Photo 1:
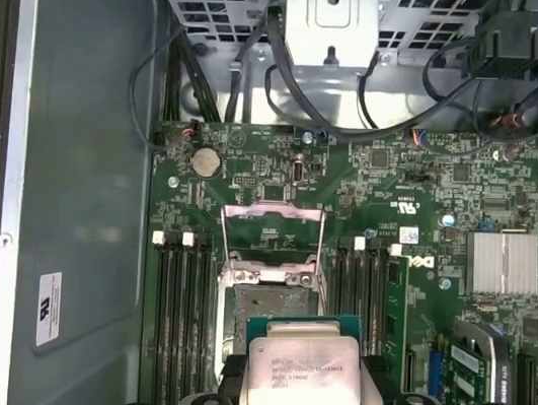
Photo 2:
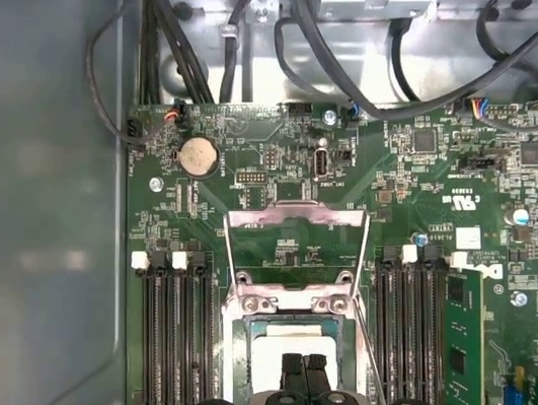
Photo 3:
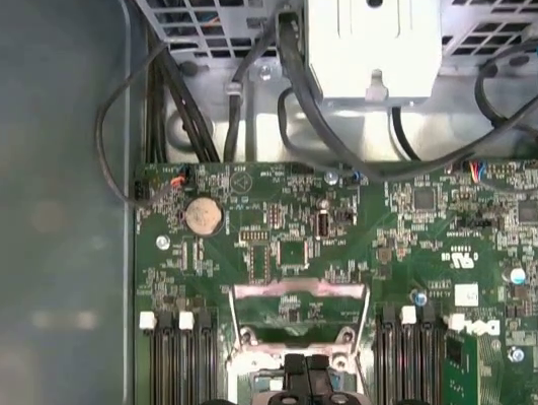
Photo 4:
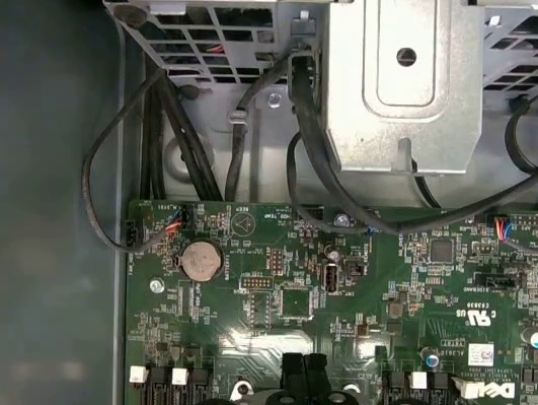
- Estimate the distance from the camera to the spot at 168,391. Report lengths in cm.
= 20.2
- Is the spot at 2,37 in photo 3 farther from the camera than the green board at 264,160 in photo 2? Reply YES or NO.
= NO.
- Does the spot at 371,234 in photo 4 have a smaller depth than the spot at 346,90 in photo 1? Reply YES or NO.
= YES.
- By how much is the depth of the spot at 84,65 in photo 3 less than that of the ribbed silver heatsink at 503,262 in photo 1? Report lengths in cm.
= 8.2
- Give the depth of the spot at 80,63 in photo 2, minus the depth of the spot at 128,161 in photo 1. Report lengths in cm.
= -7.8
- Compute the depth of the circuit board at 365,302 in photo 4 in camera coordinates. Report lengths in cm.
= 20.3
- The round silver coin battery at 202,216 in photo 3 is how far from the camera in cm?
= 22.0
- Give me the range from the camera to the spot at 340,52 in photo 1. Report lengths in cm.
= 20.8
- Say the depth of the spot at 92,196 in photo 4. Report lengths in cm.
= 17.9
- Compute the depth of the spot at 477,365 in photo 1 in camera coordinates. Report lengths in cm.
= 21.1
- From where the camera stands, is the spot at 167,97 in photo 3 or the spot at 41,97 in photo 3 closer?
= spot at 41,97 in photo 3
